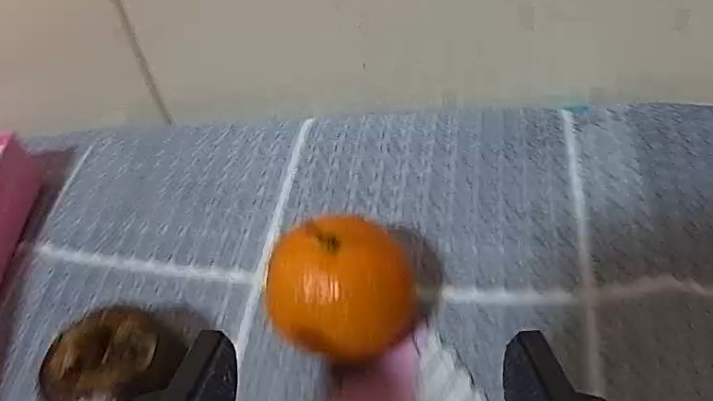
> In a mirrored copy of this image, which would be further right, the dark fruit seen at (103, 363) or the small tangerine seen at (341, 299)? Format: JSON
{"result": "the dark fruit"}
> In normalised coordinates running from -1 at the right edge to +1 at the left edge, is the dark fruit seen at (103, 363)'s horizontal coordinate negative or positive? Format: JSON
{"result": "positive"}
> With scissors working up from the picture's bottom, which of the small tangerine seen at (341, 299) or the dark fruit seen at (103, 363) do they reach first? Format: JSON
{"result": "the dark fruit"}
